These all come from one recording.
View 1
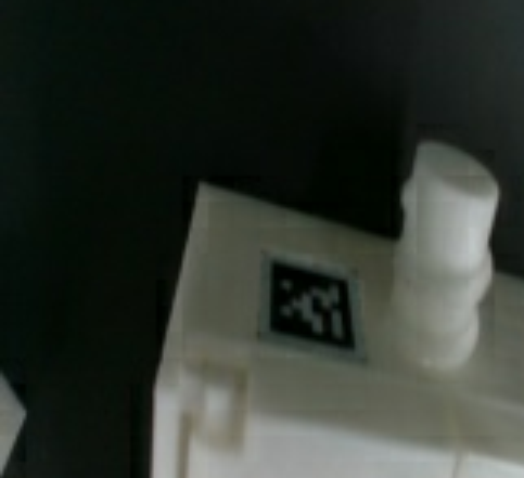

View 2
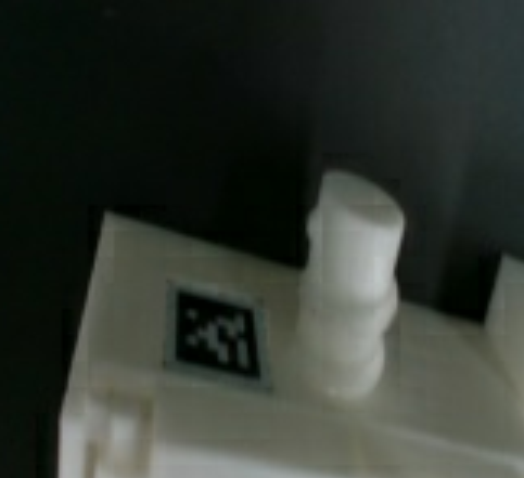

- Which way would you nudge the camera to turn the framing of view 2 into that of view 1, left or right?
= left
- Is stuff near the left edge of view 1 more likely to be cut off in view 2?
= yes
